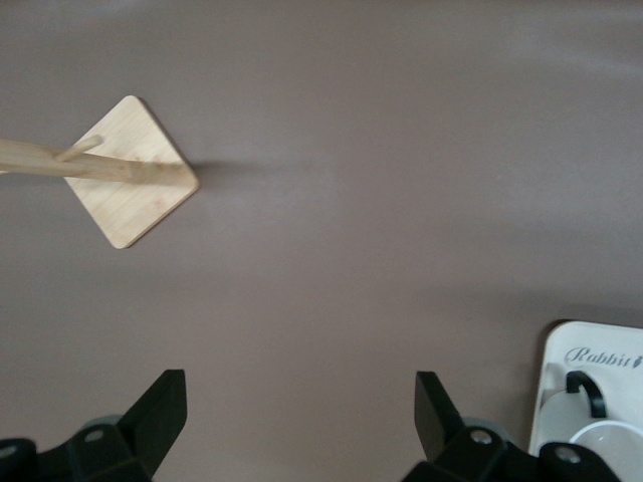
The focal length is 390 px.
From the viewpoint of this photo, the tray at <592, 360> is 48 centimeters away.
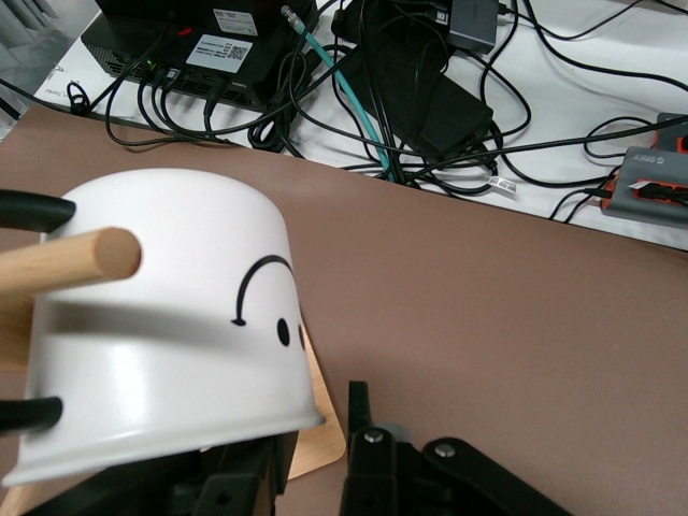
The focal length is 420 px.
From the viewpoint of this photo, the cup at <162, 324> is 11 centimeters away.
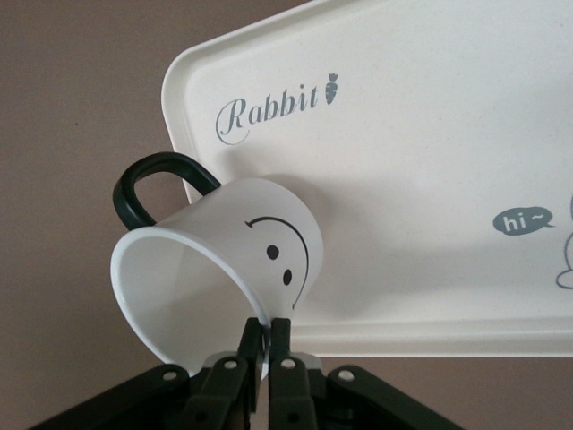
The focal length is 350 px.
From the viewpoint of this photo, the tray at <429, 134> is 19 centimeters away.
